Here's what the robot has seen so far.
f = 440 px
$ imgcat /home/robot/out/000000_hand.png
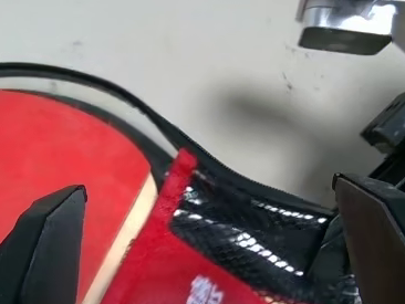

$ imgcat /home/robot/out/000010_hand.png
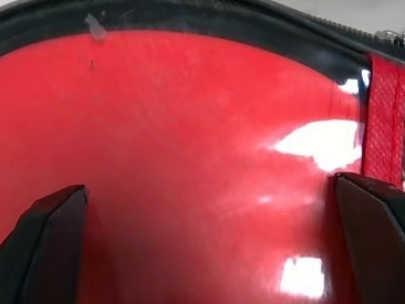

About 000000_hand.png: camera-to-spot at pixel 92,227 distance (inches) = 8.6
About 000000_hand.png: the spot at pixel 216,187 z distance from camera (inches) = 9.3
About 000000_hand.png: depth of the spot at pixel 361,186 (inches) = 4.4
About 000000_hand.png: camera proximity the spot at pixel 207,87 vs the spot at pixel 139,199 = spot at pixel 139,199
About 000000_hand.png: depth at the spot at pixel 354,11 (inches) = 8.5
